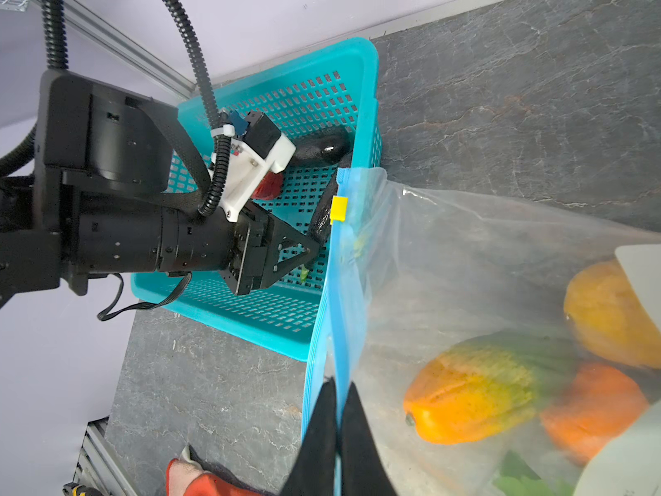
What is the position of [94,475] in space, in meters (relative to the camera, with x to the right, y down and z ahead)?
(-0.460, 0.416, 0.569)

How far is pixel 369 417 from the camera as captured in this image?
10.00 inches

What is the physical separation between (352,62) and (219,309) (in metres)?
0.26

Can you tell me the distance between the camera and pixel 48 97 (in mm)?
143

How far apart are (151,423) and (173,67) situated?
26.27 inches

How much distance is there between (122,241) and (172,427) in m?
0.40

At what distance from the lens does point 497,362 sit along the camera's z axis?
204 millimetres

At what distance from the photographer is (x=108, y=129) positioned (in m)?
0.16

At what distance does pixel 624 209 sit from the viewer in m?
0.20

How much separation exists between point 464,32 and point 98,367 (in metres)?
0.85

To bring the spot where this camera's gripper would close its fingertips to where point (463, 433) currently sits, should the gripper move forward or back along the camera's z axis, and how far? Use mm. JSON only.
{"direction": "forward", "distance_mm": 102}

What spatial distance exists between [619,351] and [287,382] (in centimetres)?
31.1

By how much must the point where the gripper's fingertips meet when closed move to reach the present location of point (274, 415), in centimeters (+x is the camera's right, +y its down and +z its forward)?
(-7.0, 14.8, 25.9)

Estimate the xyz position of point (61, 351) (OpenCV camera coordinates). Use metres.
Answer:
(-0.524, 0.188, 0.561)

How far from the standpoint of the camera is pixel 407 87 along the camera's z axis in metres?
0.32

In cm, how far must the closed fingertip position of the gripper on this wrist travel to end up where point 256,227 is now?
16.4

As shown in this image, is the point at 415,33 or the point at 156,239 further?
the point at 415,33

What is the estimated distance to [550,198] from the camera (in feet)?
0.76

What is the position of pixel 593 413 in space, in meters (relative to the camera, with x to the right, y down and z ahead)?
(0.162, 0.096, 0.171)

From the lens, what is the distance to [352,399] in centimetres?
8.3

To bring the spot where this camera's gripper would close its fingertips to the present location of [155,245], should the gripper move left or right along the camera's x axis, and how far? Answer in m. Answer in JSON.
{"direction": "left", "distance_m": 0.128}

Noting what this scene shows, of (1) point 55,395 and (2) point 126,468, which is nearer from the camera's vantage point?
(2) point 126,468

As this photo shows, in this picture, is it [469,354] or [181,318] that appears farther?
[181,318]

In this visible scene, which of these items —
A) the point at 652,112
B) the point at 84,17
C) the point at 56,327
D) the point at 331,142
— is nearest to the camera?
the point at 652,112

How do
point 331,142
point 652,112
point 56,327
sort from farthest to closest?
point 56,327
point 331,142
point 652,112

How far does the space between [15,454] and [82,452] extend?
105 millimetres

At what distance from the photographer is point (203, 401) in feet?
1.42
